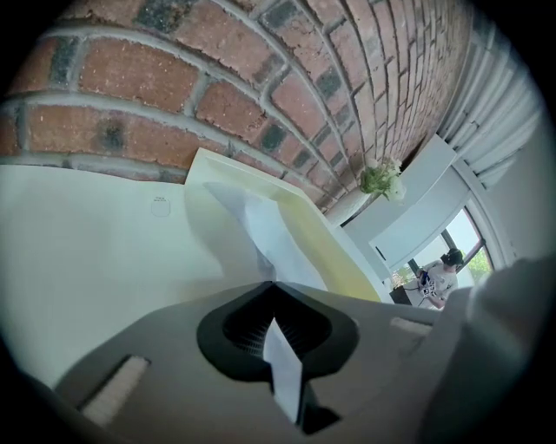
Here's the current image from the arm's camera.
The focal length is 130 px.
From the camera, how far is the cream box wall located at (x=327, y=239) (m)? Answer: ~0.220 meters
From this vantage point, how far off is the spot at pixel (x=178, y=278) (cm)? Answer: ~8.8 centimeters
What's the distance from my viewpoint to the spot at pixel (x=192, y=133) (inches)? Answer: ~4.3 inches
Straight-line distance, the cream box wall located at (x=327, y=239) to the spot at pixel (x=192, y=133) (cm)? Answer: ~24.4 centimeters
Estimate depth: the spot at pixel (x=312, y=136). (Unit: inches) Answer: ~7.9 inches
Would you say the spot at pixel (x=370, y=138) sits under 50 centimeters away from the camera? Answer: yes
